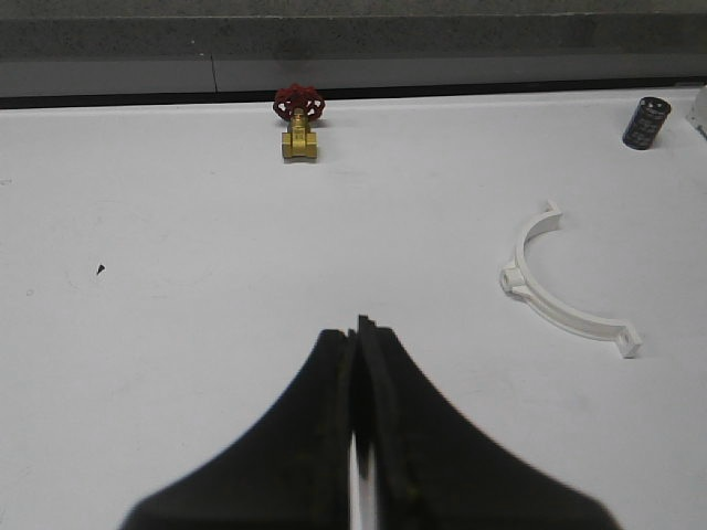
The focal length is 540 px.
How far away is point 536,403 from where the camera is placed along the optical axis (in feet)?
1.204

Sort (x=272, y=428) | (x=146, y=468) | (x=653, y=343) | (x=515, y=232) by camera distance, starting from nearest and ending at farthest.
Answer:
(x=272, y=428)
(x=146, y=468)
(x=653, y=343)
(x=515, y=232)

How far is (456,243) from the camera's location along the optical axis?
0.467m

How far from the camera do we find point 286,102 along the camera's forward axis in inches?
21.58

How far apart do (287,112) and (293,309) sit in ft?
0.777

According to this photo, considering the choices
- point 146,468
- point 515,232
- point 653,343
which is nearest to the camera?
point 146,468

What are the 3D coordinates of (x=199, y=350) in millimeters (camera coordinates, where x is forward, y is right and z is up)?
(385, -110, -78)

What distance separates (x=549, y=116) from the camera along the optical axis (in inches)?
23.47

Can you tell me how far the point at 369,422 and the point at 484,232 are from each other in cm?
39.7

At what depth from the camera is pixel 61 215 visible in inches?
18.42

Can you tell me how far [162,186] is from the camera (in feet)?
1.639

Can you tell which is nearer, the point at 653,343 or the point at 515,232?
the point at 653,343

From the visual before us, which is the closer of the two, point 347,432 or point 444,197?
point 347,432

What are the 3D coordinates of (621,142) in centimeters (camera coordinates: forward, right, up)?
(56.9, 27.8, 10.2)

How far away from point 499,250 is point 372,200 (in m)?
0.122

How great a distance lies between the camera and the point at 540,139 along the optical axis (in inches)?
22.37

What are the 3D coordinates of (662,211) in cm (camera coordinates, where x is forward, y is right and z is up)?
(49.6, 28.0, 2.6)

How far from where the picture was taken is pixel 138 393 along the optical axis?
0.361 metres

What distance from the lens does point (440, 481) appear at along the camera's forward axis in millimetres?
64

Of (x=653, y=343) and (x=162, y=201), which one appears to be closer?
(x=653, y=343)

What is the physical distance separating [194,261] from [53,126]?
245 millimetres

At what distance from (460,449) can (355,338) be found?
0.055 m

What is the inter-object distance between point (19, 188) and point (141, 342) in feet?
0.709
